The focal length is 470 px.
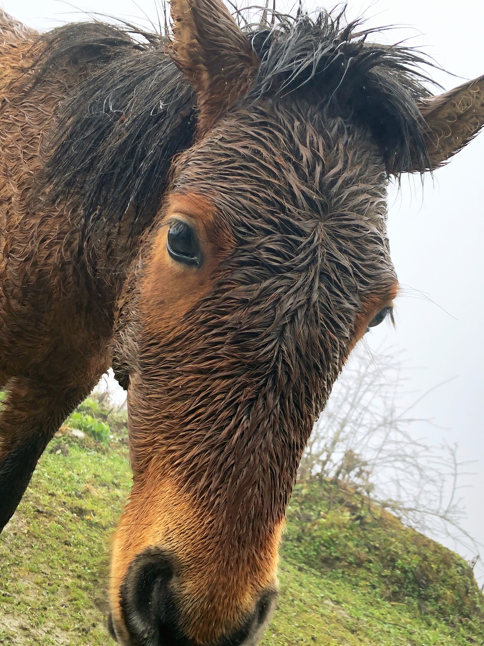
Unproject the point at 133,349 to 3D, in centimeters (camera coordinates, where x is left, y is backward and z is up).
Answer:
(39, -169, -9)

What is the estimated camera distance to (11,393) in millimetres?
2547

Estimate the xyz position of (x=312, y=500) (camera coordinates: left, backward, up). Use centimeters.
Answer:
(-100, -673, -252)

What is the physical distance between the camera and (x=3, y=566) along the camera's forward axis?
3.02 metres

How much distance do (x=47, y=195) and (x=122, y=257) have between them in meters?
0.50

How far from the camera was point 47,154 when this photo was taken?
2.24 metres

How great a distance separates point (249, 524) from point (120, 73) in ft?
6.69

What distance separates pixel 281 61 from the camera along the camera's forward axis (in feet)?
5.52

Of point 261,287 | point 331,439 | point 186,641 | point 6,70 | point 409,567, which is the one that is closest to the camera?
point 186,641

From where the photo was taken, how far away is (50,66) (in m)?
2.42

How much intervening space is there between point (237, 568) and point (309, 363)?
593 mm

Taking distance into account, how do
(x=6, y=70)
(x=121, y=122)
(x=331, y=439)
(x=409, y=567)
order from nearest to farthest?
1. (x=121, y=122)
2. (x=6, y=70)
3. (x=409, y=567)
4. (x=331, y=439)

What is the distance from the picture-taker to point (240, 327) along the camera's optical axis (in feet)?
4.58

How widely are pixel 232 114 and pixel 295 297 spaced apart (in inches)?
31.6

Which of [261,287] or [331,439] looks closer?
[261,287]

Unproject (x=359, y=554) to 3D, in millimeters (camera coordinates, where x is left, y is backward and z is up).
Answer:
(-1438, -5805, -2837)

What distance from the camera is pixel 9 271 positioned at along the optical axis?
2240mm

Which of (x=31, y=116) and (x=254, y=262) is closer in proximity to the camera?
(x=254, y=262)

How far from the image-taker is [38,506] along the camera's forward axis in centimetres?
390

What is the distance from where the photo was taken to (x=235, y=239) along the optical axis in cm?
150

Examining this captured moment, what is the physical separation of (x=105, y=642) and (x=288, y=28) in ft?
11.3

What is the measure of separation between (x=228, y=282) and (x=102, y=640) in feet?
8.54

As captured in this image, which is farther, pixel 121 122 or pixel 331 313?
pixel 121 122
